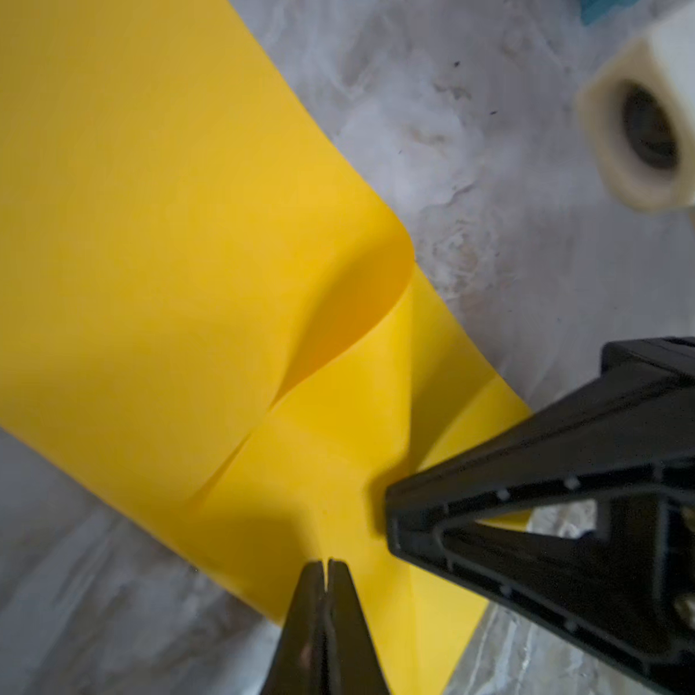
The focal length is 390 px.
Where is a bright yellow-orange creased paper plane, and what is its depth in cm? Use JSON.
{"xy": [72, 198], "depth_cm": 7.9}
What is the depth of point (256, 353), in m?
0.096
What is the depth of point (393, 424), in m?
0.112
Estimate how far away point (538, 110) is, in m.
0.149
